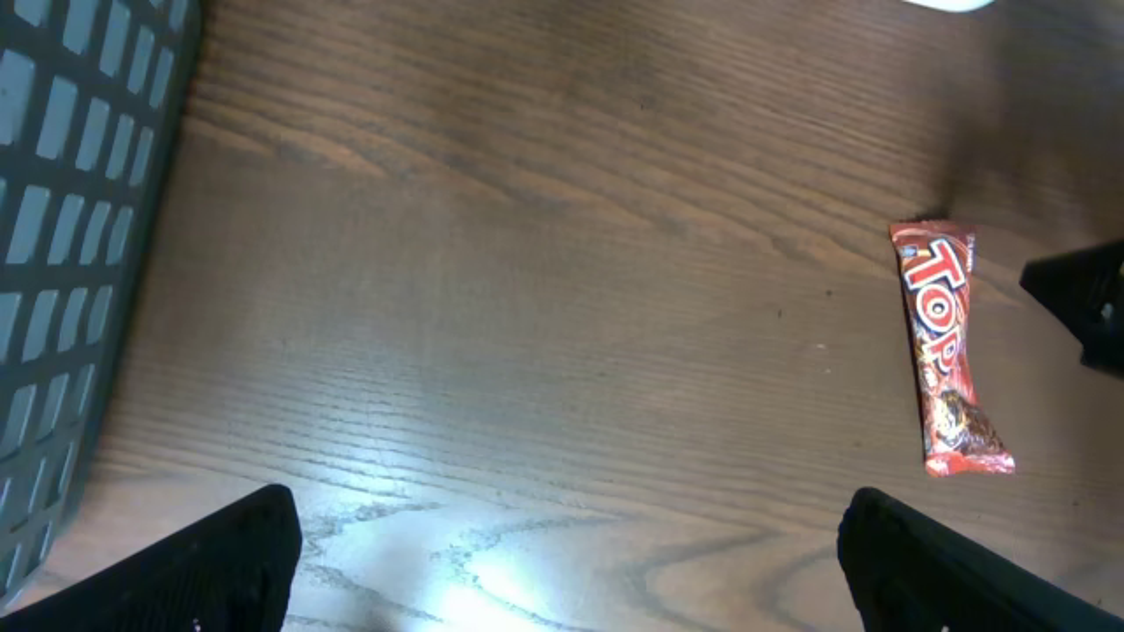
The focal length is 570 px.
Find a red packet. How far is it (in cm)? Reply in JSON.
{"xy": [935, 244], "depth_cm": 38.3}
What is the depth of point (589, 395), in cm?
35.1
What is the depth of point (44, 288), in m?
0.216
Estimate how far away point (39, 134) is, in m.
0.190
